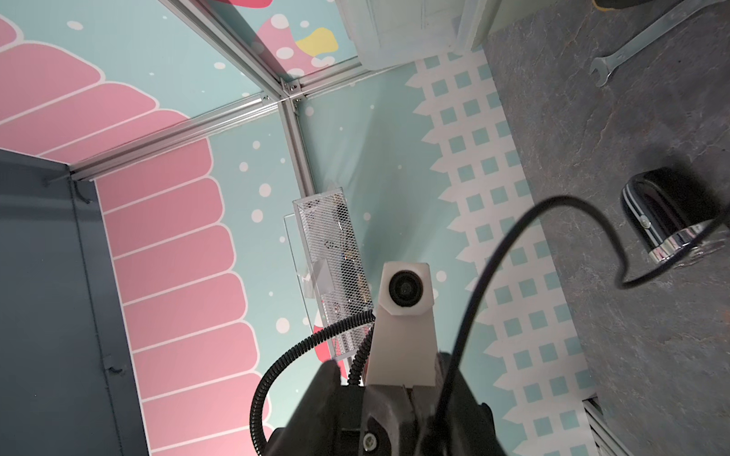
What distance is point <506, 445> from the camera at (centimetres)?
60.2 cm.
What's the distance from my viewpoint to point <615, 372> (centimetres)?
41.7 cm.
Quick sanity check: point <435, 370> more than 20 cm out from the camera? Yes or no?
No.
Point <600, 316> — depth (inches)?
16.1 in.
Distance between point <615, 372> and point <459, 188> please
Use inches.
14.7 in.
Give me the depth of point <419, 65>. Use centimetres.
64.3 cm.
